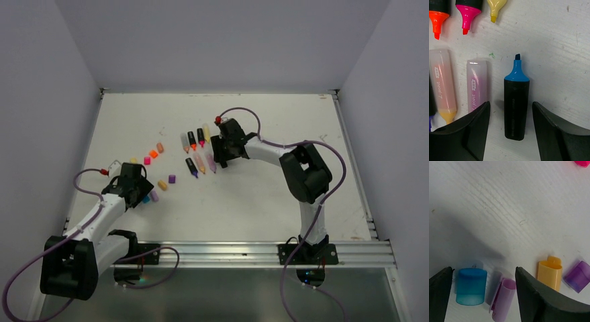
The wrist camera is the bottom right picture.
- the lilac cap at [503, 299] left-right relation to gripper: Right
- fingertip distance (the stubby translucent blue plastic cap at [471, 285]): 1.9 cm
